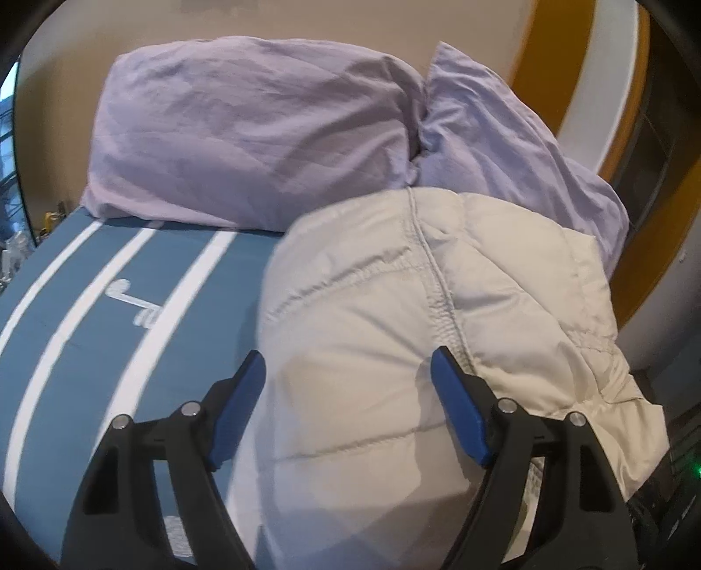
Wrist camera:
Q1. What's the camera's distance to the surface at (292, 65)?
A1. 27.6 centimeters

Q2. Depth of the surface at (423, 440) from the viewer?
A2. 9.1 centimeters

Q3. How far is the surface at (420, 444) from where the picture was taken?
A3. 9.0 centimeters

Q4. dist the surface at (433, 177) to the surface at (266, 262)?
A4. 28.1 centimeters

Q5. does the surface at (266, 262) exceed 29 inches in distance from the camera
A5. No

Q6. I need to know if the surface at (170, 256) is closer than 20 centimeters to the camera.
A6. No

